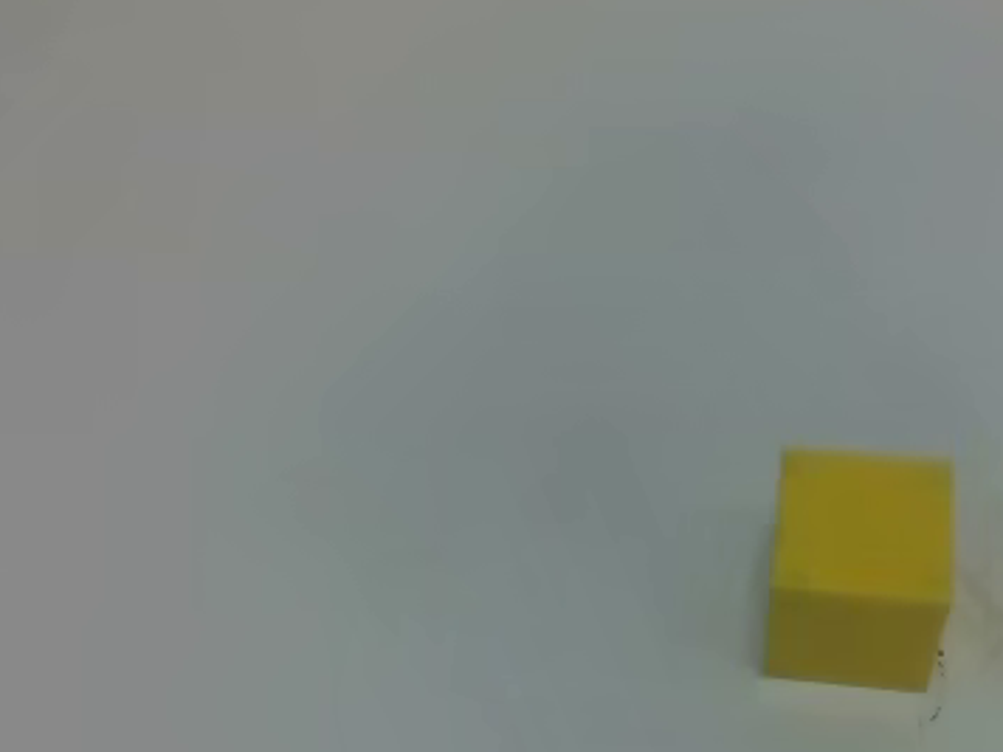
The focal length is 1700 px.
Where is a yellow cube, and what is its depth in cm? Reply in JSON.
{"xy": [863, 542], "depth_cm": 37.8}
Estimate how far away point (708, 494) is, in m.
0.443
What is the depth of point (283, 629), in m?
0.416
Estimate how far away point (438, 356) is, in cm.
46.6
